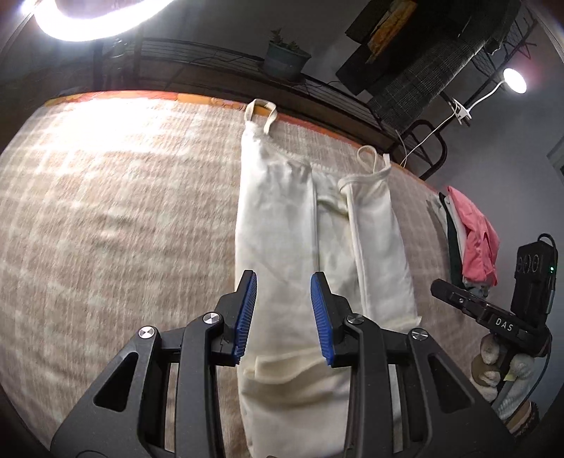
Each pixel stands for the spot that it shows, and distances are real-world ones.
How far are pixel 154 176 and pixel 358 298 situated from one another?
245 millimetres

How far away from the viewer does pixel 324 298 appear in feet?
0.363

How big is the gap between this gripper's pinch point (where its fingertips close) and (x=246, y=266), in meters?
0.054

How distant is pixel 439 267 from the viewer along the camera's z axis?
0.315 metres

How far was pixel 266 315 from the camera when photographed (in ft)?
0.545

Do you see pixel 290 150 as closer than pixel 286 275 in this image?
No

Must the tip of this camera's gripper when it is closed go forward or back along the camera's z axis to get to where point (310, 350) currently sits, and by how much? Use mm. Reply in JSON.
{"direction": "forward", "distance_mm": 29}

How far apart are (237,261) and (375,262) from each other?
168mm

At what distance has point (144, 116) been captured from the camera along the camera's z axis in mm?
216

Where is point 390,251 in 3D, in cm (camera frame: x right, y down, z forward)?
(14.5, 3.7, 26.3)

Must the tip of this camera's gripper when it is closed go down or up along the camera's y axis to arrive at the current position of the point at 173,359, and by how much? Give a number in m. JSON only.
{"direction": "down", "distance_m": 0.023}

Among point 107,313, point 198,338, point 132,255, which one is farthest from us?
point 132,255

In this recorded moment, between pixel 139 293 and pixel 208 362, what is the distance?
10.4 cm

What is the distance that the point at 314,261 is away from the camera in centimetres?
20.4

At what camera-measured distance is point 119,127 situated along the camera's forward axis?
0.632ft

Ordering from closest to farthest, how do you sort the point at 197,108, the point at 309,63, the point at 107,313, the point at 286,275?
the point at 107,313
the point at 286,275
the point at 197,108
the point at 309,63

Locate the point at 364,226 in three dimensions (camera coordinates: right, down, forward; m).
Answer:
(0.103, 0.002, 0.259)

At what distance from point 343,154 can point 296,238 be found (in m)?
0.211

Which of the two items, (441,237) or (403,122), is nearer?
(441,237)

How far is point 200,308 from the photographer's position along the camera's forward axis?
0.146m

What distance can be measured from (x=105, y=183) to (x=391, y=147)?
1.416m

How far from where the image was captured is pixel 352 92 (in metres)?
0.789

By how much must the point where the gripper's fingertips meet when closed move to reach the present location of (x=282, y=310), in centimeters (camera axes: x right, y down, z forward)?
(0.0, 3.7, 4.2)

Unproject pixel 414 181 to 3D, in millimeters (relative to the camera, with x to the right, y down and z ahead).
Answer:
(313, -100, 438)

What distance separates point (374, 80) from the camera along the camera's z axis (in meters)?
0.656

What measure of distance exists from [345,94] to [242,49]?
0.654 m

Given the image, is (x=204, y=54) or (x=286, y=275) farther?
(x=204, y=54)
